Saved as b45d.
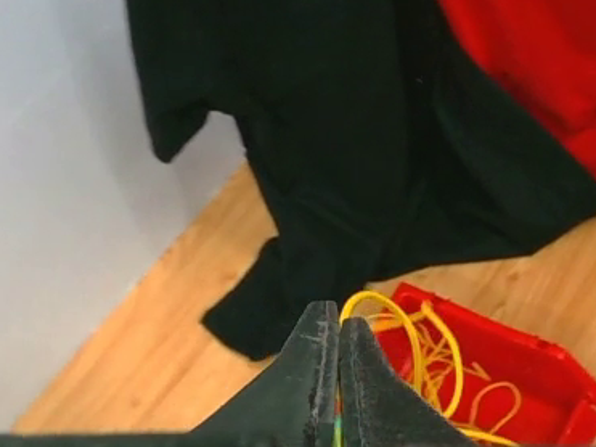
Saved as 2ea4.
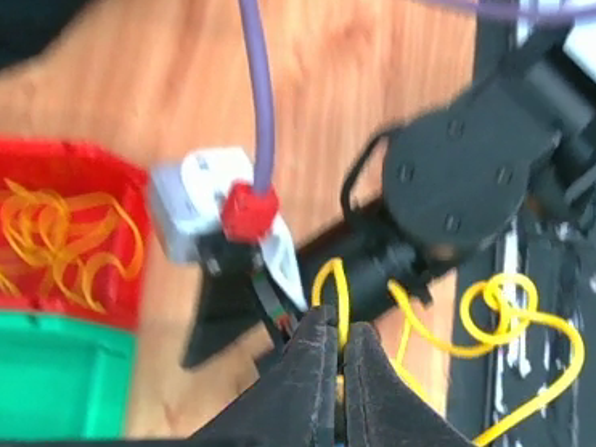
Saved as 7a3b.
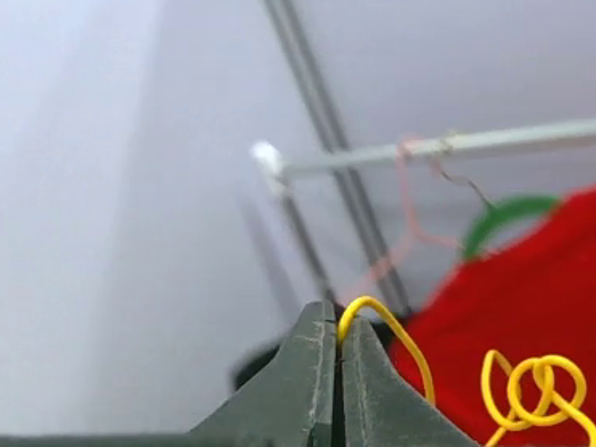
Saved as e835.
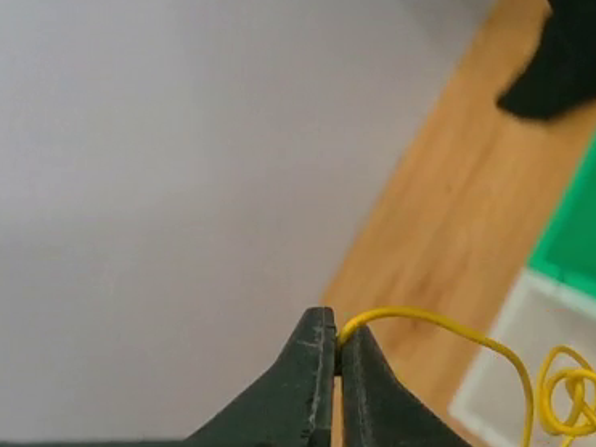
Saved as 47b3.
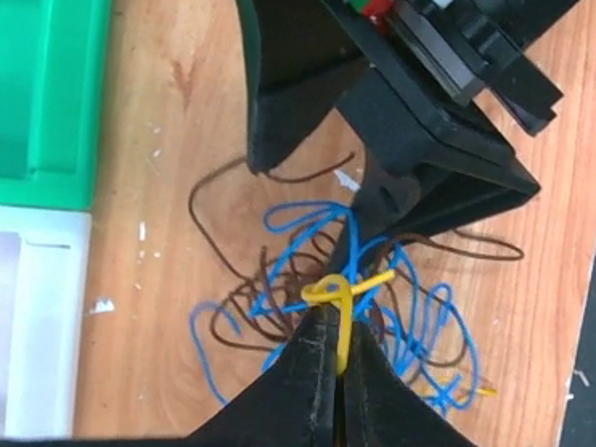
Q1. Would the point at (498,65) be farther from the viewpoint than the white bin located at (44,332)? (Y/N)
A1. N

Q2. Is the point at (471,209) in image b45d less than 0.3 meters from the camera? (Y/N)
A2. N

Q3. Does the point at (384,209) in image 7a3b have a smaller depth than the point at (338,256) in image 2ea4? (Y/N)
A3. N

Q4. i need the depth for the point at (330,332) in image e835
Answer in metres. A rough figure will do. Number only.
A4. 0.13

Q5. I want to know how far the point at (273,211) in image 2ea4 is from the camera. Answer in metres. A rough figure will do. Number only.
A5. 0.28

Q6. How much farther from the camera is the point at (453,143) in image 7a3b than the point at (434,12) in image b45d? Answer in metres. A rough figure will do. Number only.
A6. 0.09

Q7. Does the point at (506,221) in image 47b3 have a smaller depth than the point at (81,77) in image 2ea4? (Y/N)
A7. Y

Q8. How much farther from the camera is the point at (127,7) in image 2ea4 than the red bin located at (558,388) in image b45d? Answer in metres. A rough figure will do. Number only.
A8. 0.10

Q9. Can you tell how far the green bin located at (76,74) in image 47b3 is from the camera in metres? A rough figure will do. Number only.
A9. 0.31

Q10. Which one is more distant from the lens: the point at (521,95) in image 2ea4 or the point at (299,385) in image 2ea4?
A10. point at (521,95) in image 2ea4

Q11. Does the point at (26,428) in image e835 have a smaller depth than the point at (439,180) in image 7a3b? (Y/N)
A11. Y

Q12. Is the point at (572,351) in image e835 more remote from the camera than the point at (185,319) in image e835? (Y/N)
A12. N

